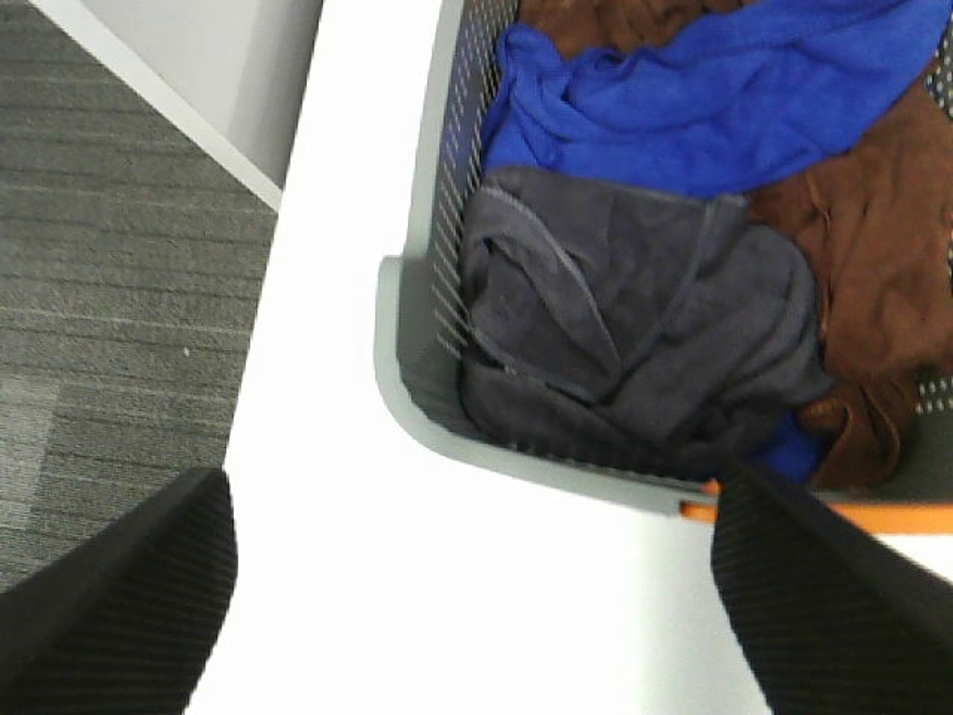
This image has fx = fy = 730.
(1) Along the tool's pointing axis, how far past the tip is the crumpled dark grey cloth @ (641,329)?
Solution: 11 inches
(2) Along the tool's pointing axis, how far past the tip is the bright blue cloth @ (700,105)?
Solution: 14 inches
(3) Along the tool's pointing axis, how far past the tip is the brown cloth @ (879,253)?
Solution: 10 inches
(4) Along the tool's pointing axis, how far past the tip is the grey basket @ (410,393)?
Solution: 6 inches
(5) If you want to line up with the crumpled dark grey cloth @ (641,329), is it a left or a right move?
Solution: right
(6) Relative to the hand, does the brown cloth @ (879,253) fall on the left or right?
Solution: right
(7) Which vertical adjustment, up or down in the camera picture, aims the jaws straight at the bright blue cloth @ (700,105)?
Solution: up
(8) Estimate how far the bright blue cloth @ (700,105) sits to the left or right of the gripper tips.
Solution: right by 5 inches
